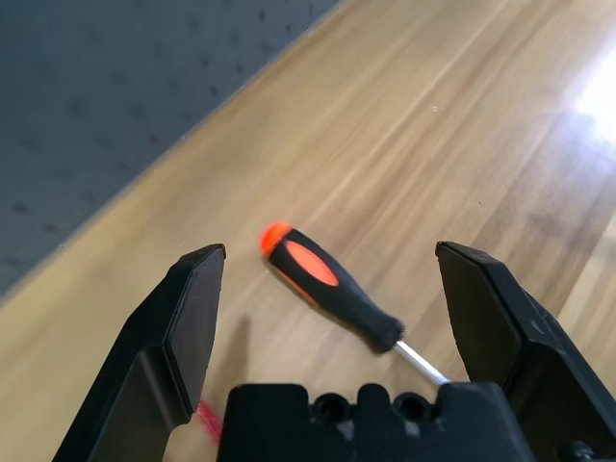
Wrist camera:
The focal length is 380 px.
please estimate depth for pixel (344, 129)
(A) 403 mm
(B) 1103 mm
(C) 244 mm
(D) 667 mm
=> C
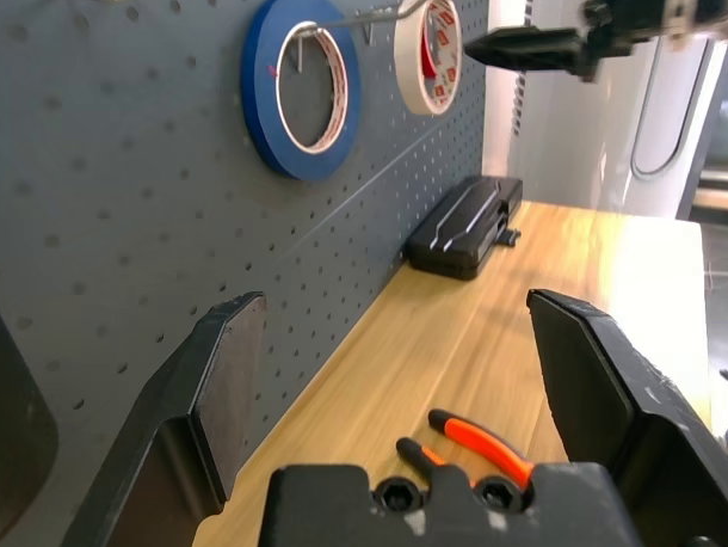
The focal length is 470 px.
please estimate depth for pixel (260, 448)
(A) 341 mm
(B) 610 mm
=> A
